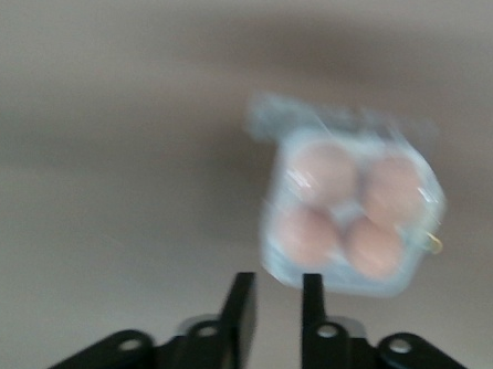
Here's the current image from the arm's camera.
the brown egg @ (x=374, y=248) left-right relation to gripper: Right.
fingertips to the brown egg @ (x=374, y=248) along approach axis: 12.5 centimeters.
